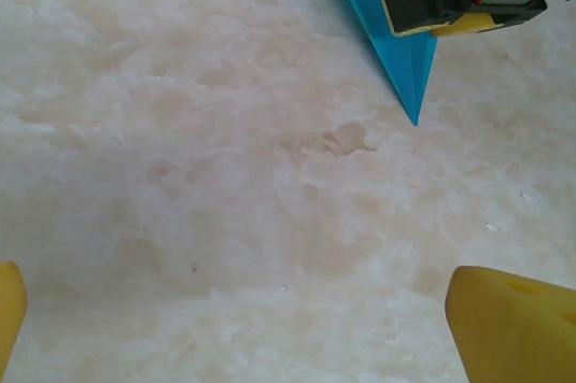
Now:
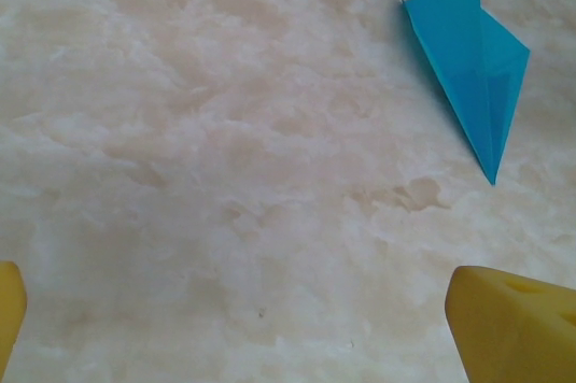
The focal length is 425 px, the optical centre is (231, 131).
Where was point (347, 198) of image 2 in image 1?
[276, 147]
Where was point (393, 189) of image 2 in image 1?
[321, 136]
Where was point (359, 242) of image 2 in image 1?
[289, 190]
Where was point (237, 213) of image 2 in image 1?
[165, 170]
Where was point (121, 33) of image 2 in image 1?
out of view
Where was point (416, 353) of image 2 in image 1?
[346, 289]
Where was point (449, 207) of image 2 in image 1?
[375, 149]
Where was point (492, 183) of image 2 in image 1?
[415, 124]
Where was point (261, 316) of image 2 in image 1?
[194, 271]
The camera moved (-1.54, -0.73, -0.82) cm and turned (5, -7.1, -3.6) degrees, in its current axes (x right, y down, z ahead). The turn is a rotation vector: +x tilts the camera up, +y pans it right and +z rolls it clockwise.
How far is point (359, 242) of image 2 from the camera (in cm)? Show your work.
Match in image 1: (289, 190)
Lens distortion: small
With the camera's turn undone = (289, 190) rotated by (-5, 7.1, 3.6) degrees = (340, 236)
Disparity in x = 340 − 359 = -19 px
Pixels from centre = 340 − 231 = 109 px
Depth = (focal length × move right − pixels from centre × move ahead) ÷ disparity = (425 × (-1.54) − 109 × (-0.82)) ÷ (-19) = (-654.5 − (-89.38)) ÷ (-19) = -565.12 ÷ (-19) = 29.7 cm
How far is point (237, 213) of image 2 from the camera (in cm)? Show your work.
Match in image 1: (165, 170)
Lens distortion: small
With the camera's turn undone = (165, 170) rotated by (-5, 7.1, 3.6) degrees = (214, 205)
Disparity in x = 214 − 237 = -23 px
Pixels from centre = 214 − 231 = -17 px
Depth = (focal length × move right − pixels from centre × move ahead) ÷ disparity = (425 × (-1.54) − (-17) × (-0.82)) ÷ (-23) = (-654.5 − 13.94) ÷ (-23) = -668.44 ÷ (-23) = 29.1 cm
